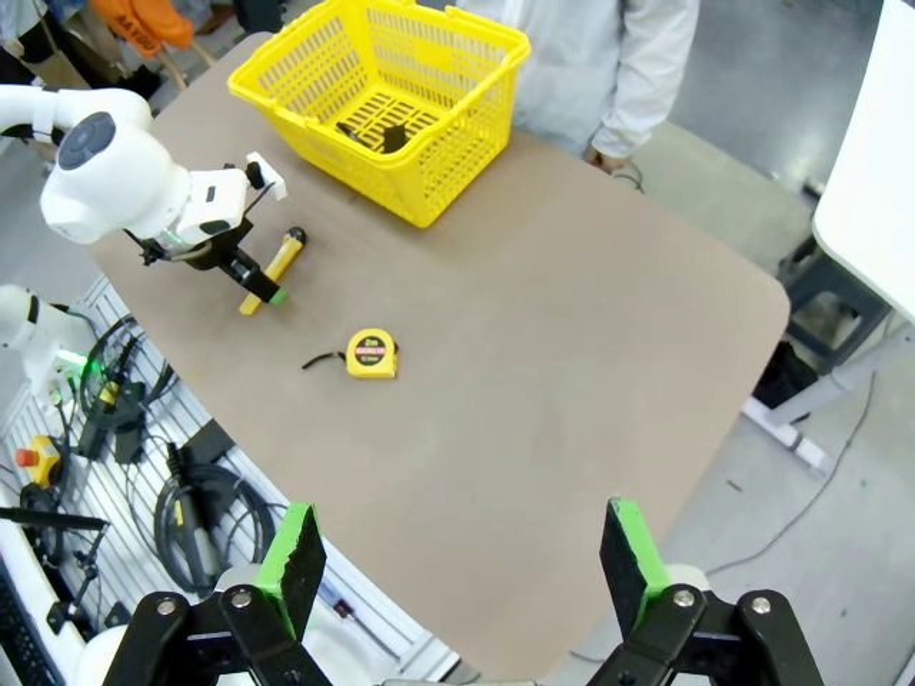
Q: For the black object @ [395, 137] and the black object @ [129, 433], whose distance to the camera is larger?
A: the black object @ [129, 433]
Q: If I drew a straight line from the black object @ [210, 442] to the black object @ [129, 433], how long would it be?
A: 19.3 cm
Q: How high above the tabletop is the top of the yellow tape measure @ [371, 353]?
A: 2.3 cm
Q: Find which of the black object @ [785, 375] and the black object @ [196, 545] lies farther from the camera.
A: the black object @ [785, 375]
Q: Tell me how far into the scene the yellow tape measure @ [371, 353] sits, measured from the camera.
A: 61.1 cm
